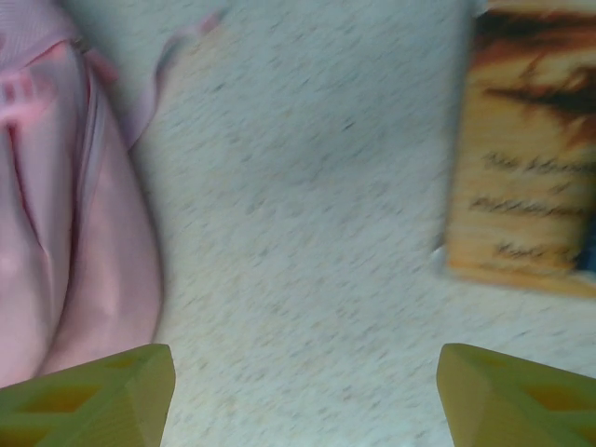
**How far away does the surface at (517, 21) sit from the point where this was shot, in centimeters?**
The surface at (517, 21) sits about 20.7cm away.

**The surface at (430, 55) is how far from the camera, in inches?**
9.3in from the camera.

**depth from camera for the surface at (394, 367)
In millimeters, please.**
I'd estimate 218mm.

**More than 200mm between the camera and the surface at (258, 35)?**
yes

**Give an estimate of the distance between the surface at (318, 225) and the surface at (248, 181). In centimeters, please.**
They're about 5.9cm apart.

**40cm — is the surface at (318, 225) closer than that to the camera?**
yes

